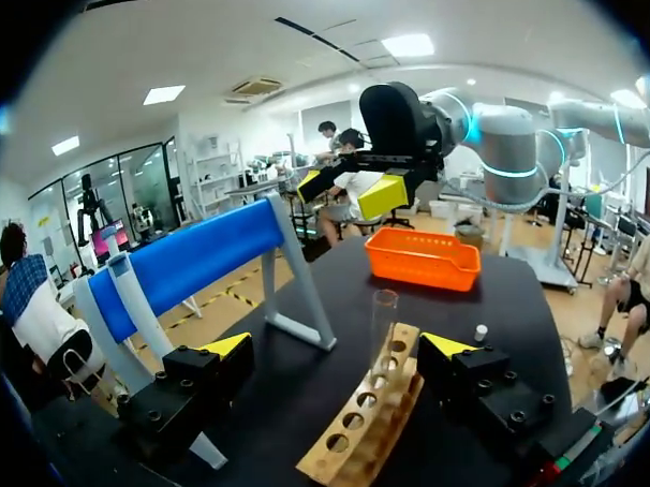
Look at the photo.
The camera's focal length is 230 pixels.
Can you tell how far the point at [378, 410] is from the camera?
18.5 cm
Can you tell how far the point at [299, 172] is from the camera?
239.1 cm
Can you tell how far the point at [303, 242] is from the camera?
272.0 cm
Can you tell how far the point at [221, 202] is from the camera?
431.5 cm
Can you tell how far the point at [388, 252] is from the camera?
53.0 cm
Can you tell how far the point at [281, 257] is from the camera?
261.3 cm
